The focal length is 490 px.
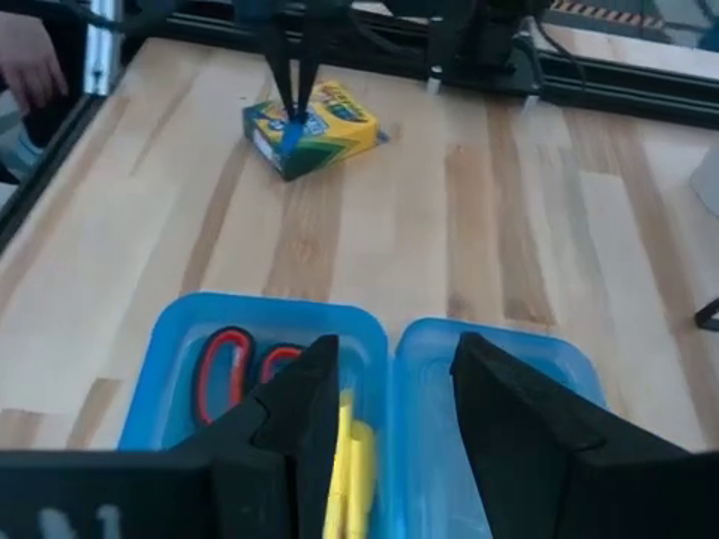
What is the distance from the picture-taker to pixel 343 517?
0.26m

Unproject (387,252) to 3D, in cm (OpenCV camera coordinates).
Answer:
(2.1, -1.3, 38.5)

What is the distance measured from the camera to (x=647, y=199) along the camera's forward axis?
46.1 cm

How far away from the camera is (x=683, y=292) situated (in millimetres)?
398

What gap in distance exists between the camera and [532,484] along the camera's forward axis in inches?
2.76

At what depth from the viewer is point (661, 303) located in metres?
0.39

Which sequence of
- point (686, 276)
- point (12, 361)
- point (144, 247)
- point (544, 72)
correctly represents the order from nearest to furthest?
point (12, 361) → point (144, 247) → point (686, 276) → point (544, 72)

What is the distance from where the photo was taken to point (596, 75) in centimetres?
55.5

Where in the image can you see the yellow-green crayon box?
(313, 126)

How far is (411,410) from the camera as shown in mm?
304

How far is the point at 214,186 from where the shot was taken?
403 millimetres

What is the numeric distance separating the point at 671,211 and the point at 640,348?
16.7 centimetres

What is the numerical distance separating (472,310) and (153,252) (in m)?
0.24

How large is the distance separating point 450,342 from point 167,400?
18.8cm

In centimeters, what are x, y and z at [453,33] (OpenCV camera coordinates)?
(9.9, -25.0, 51.8)

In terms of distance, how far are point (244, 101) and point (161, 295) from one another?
9.07 inches

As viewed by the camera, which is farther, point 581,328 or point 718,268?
point 718,268

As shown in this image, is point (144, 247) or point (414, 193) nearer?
point (144, 247)
